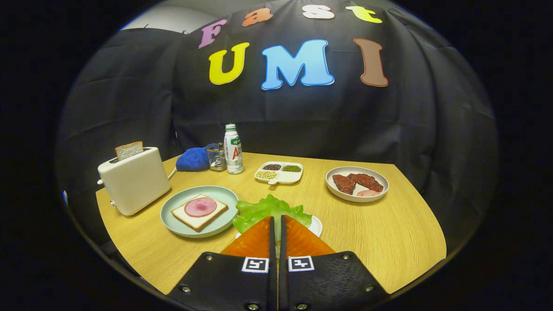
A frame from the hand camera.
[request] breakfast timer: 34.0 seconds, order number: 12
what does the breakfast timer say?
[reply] 34.0 seconds
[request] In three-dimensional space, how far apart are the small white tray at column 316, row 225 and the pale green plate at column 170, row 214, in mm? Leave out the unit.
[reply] 338
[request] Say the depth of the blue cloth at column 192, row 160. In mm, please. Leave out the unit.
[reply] 567
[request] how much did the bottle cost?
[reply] i can't tell the bottle's price from a photo.
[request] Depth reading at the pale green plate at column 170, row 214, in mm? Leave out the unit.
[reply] 275
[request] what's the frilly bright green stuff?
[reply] lettuce leaves
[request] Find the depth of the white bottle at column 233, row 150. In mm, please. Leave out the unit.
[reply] 526
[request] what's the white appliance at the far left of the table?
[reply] it's a toaster.
